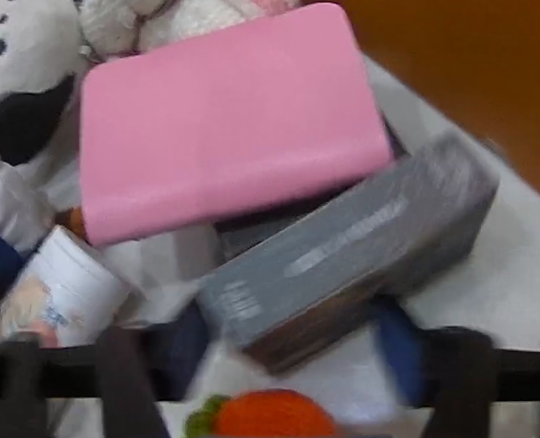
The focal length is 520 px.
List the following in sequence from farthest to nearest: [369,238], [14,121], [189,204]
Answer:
[14,121] > [189,204] > [369,238]

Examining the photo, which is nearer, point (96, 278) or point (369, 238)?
point (369, 238)

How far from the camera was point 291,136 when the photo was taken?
15.6 cm

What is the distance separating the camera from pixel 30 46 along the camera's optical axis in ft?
0.680

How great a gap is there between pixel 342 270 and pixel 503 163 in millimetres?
106

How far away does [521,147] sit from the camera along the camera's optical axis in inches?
7.10

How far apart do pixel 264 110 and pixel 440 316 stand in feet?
0.308

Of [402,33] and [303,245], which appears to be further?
[402,33]

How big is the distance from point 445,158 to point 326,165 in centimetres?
3.5

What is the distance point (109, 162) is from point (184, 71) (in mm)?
40

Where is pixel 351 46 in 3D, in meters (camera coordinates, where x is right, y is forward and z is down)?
(0.026, 0.162, -0.056)

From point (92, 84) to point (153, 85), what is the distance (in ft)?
0.086

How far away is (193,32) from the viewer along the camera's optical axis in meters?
0.203

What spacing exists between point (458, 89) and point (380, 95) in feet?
0.135

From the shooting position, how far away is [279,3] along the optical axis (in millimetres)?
195

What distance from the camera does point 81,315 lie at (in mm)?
177

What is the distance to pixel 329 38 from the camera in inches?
6.47

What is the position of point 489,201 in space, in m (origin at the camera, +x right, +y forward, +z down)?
(0.063, 0.141, -0.004)

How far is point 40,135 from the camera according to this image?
22.3 cm

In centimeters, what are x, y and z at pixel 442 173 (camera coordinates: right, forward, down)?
(4.8, 13.9, -1.2)

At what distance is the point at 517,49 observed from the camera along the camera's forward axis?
0.486ft

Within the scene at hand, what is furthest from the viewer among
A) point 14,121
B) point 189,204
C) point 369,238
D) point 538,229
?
point 14,121

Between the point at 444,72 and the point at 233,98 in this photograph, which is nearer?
the point at 233,98
